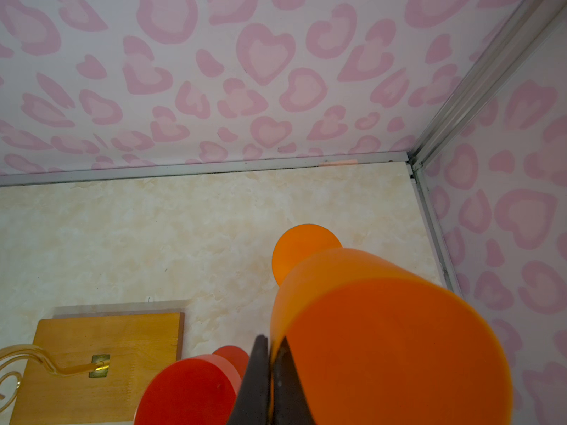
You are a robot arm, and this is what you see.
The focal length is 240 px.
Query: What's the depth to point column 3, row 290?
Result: 0.361 meters
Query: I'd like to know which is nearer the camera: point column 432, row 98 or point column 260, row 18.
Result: point column 260, row 18
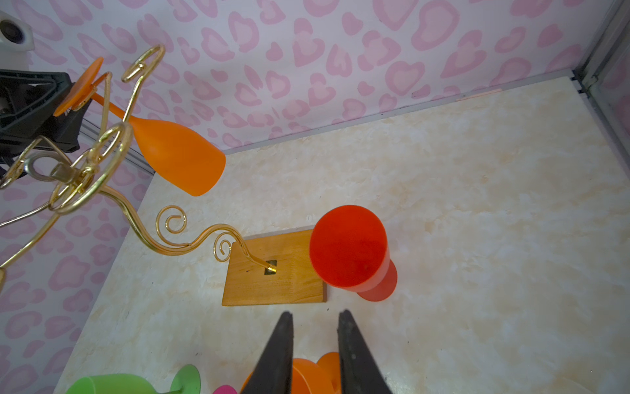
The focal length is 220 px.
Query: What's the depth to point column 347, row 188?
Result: 0.453 meters
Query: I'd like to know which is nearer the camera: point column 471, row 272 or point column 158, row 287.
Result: point column 471, row 272
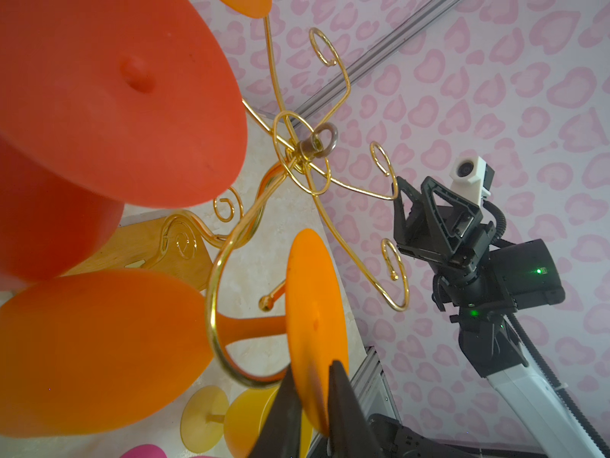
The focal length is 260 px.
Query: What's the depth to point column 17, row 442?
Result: 0.248 meters
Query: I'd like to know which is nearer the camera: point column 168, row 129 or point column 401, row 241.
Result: point column 168, row 129
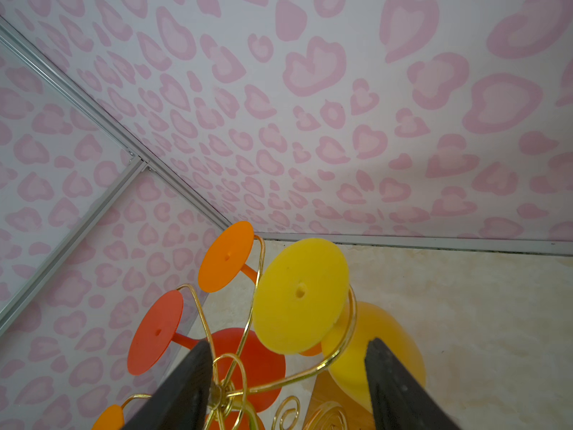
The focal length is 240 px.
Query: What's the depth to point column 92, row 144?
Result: 0.648 meters
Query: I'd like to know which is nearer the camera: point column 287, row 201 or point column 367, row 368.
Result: point column 367, row 368
